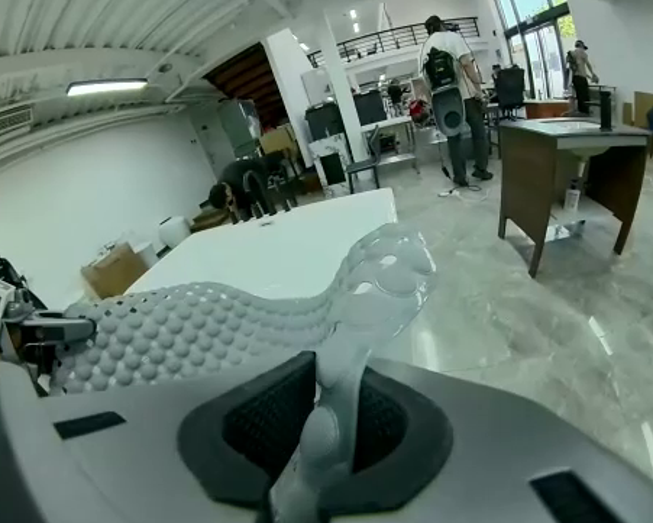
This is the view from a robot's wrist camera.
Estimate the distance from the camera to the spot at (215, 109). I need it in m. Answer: 3.93 metres
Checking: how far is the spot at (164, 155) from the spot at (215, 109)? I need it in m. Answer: 1.59 metres
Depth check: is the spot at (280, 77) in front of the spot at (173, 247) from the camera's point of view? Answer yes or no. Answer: yes
